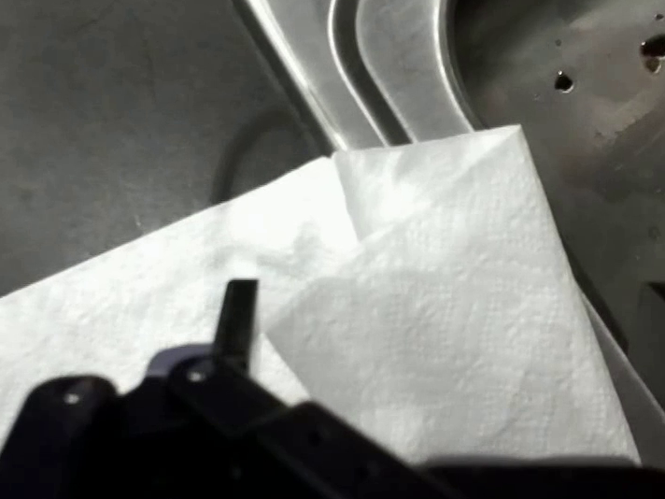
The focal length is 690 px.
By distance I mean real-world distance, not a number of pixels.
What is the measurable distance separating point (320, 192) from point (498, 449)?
0.09 metres

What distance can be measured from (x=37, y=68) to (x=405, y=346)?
0.466 feet

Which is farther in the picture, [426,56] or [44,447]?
[426,56]

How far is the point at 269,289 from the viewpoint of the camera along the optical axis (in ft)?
0.70

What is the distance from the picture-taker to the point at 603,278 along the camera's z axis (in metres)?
0.35

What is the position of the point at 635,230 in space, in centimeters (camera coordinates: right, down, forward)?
(15.2, -1.0, 34.6)

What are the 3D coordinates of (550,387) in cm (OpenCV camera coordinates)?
(6.3, 4.0, 19.8)

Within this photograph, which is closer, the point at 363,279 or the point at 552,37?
the point at 363,279

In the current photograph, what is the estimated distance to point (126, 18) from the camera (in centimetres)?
21.1

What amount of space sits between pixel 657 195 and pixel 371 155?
0.669ft

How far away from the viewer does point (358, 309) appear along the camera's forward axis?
179 millimetres

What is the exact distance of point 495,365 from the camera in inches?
7.70

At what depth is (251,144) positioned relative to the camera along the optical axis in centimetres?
21.4

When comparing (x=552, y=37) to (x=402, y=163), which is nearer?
(x=402, y=163)

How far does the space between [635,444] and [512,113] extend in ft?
0.58

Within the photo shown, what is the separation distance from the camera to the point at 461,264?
0.19m

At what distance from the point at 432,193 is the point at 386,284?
3.2 centimetres

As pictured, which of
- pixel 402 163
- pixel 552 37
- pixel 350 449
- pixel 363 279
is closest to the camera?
pixel 350 449

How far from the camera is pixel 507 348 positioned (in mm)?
197

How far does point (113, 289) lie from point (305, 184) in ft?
0.23

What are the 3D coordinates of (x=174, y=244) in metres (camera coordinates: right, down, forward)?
(-0.050, -0.002, 0.216)

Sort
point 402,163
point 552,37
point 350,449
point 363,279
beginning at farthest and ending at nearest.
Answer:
point 552,37 > point 402,163 > point 363,279 > point 350,449

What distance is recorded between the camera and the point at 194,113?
0.700ft
